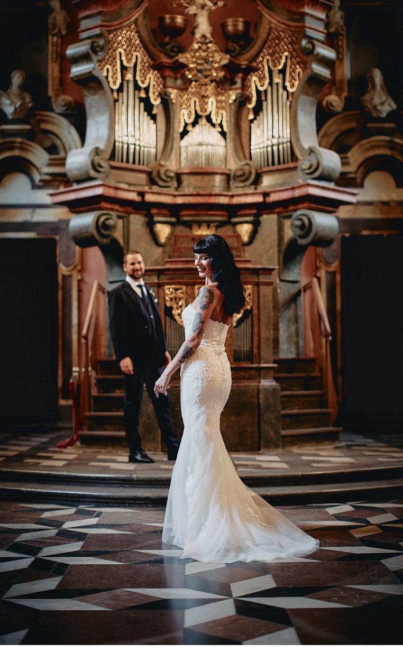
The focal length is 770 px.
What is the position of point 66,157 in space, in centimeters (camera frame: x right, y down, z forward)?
(-154, -191, 882)

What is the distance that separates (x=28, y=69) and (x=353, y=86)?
3.94 m

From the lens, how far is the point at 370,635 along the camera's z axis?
2488mm

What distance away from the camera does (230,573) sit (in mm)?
3236

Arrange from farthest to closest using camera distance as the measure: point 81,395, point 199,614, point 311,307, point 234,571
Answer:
point 311,307
point 81,395
point 234,571
point 199,614

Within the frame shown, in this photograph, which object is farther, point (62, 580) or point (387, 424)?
point (387, 424)

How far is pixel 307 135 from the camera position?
799 cm

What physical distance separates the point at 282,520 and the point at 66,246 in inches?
241

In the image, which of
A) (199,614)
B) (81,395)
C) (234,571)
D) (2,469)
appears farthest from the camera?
(81,395)

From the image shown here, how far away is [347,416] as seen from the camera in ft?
30.3

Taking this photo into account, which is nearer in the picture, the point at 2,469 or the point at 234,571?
the point at 234,571

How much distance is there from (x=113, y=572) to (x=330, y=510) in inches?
72.1

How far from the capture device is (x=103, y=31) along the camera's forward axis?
786cm

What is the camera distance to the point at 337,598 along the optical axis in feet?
9.50

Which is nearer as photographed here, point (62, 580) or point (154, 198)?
point (62, 580)

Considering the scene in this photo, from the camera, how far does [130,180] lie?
26.5ft

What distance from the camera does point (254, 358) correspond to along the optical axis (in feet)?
21.2

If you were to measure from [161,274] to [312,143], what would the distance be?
2596 millimetres

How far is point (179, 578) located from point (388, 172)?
730cm

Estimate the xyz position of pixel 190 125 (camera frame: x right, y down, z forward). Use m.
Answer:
(-0.12, -2.18, 8.44)

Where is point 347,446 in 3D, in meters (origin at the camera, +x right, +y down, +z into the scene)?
(1.31, 1.09, 6.96)

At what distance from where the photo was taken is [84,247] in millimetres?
8368

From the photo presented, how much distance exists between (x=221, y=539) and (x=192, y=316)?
109 cm
